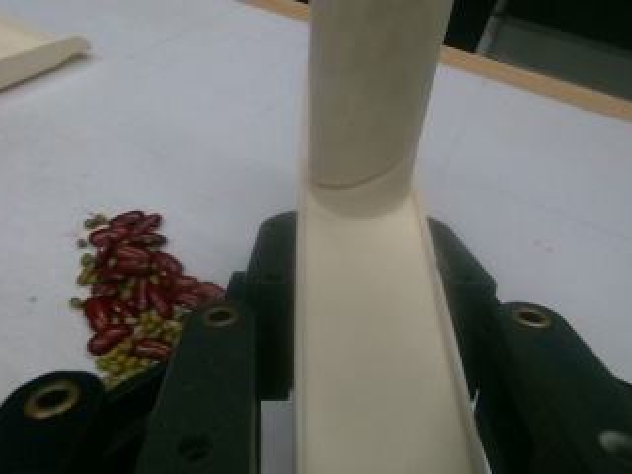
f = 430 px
Query: closer one? the point at (275,445) / the point at (180,232)
A) the point at (180,232)
B) the point at (275,445)
Result: B
Query: Compare the point at (26,352) with the point at (494,427): which one is closer to the camera?
A) the point at (494,427)
B) the point at (26,352)
Result: A
Query: Range to the point at (261,68)?
A) 0.195 m
B) 0.325 m
Result: B
Query: Please identify which of the point at (30,305) and the point at (542,176) is nearest the camera.
A) the point at (30,305)
B) the point at (542,176)
Result: A
Query: I'd like to know the distance between the point at (261,68) and the point at (542,176).
A) 0.212 m
B) 0.465 m
C) 2.222 m
D) 1.016 m
Result: A
